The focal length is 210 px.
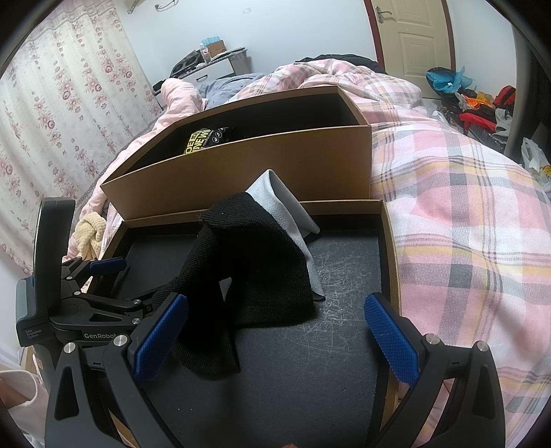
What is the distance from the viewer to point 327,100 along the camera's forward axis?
275 millimetres

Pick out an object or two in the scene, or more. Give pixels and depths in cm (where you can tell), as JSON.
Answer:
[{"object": "black cloth", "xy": [255, 272], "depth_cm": 15.0}, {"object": "gray cloth", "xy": [286, 210]}, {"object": "tall brown box", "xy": [241, 158], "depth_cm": 16.8}]

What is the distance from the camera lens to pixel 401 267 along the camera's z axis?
5.00 inches

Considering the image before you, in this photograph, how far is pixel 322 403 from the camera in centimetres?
9.9

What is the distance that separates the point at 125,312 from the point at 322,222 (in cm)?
18.4

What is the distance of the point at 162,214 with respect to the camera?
241mm

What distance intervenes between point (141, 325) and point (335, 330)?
117mm

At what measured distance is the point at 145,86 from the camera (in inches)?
53.86

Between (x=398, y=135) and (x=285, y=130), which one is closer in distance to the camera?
(x=398, y=135)

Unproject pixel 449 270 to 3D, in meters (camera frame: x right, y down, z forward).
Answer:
(0.114, 0.024, 0.101)

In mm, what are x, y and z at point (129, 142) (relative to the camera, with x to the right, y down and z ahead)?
(-1227, -769, 1343)

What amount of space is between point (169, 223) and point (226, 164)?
112mm

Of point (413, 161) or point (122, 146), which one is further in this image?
point (122, 146)

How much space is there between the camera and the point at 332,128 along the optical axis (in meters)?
0.136

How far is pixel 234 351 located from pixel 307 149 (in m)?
0.160

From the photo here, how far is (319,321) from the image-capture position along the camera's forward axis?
13.6cm

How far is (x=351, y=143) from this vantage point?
0.142 metres

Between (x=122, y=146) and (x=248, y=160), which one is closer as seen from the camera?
(x=248, y=160)
